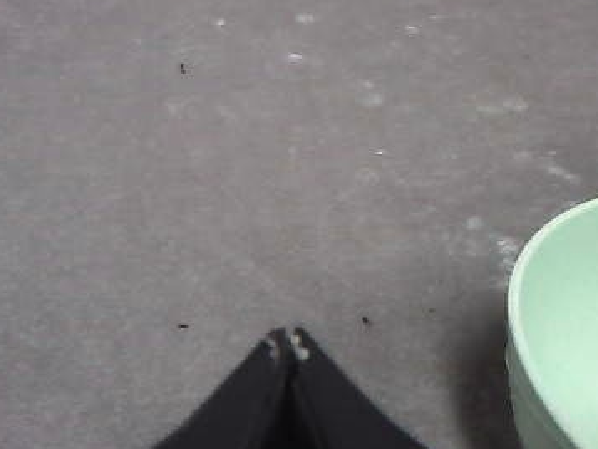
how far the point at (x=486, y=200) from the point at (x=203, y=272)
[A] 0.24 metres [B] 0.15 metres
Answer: [B] 0.15 metres
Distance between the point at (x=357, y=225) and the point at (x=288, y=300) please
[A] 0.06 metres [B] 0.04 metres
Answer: [A] 0.06 metres
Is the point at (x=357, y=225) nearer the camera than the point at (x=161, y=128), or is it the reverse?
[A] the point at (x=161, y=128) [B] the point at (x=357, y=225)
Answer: [B] the point at (x=357, y=225)
